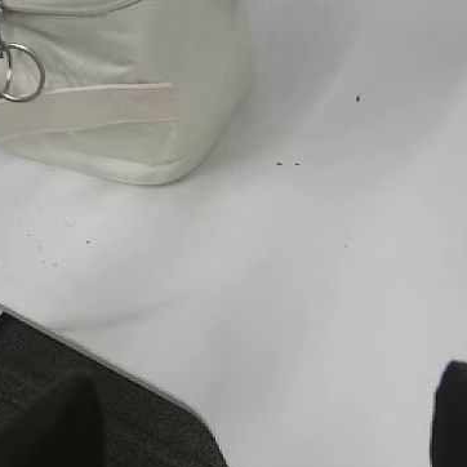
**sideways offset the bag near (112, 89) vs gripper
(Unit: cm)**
left by 7.5 cm

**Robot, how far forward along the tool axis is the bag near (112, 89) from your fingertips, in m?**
approximately 0.239 m

